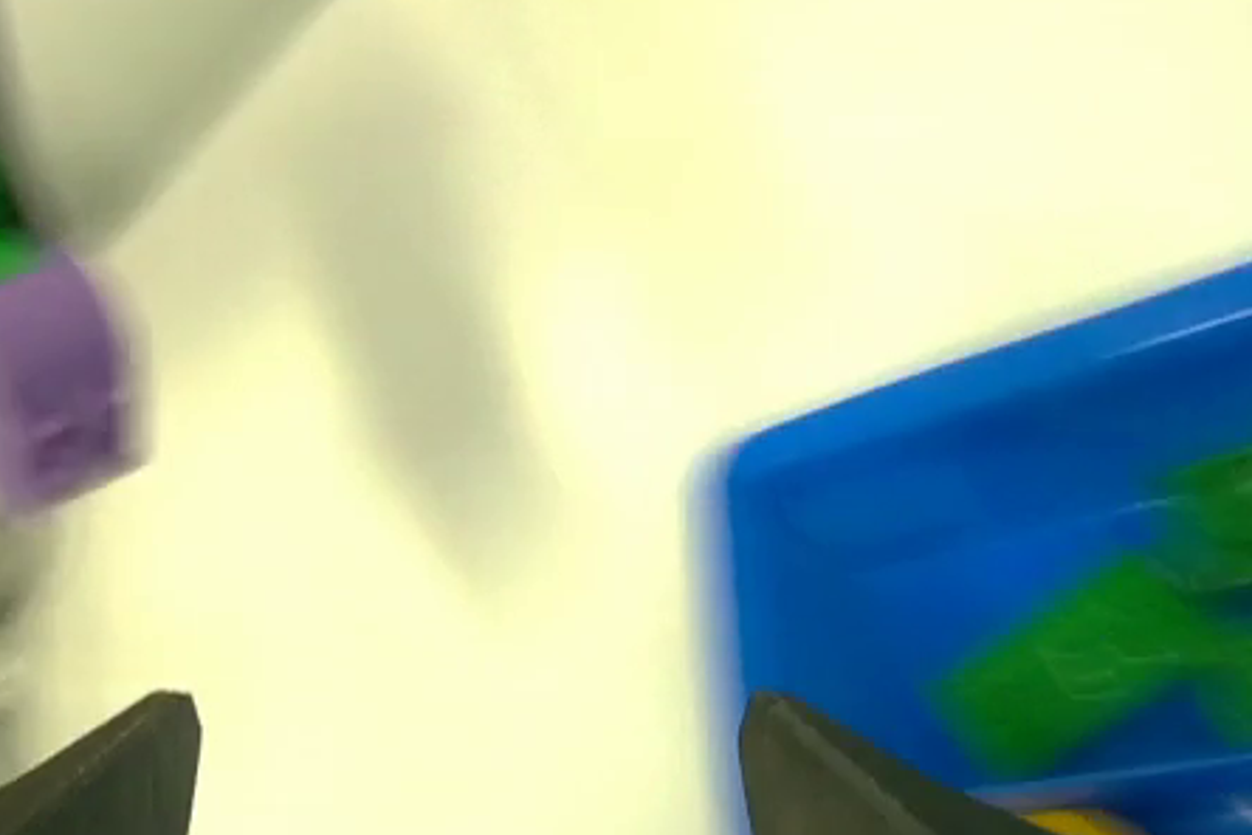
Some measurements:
1. Cropping away the lower part of the picture bit by bit, which of the green brick at <1041, 692> or the smooth purple brick at <26, 354> is the last to remain?
The smooth purple brick
2. If this image were split down the middle into two tiles, which tile would lack the part of the blue bin at <915, 514>, left or right?
Left
3. Is a small leftward camera yaw a good way to centre the blue bin at <915, 514>?
No
4. If a laser pointer's dot moved from the smooth purple brick at <26, 354> to the green brick at <1041, 692> on a screen displaying this picture, would it travel right or left?
Right
5. Between the smooth purple brick at <26, 354> and the green brick at <1041, 692>, which would max() with key set to pixel x return, the green brick at <1041, 692> or the smooth purple brick at <26, 354>?
The green brick
